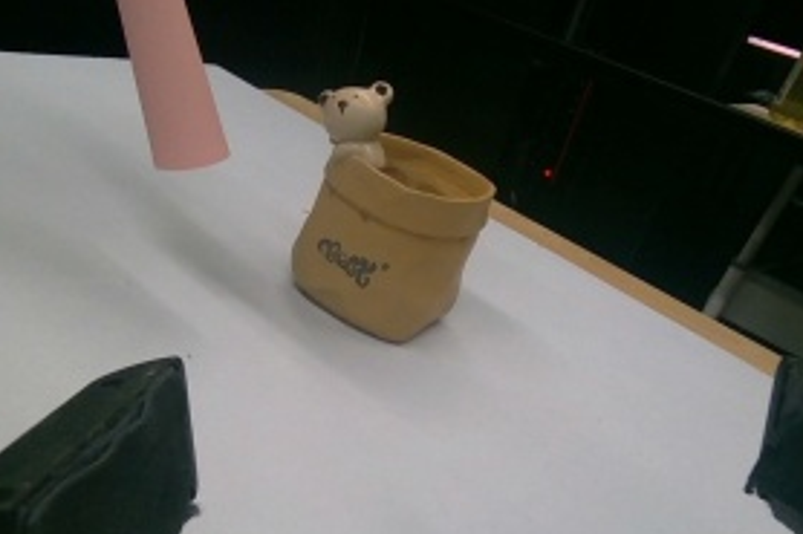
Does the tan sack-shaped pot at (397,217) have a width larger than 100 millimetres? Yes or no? No
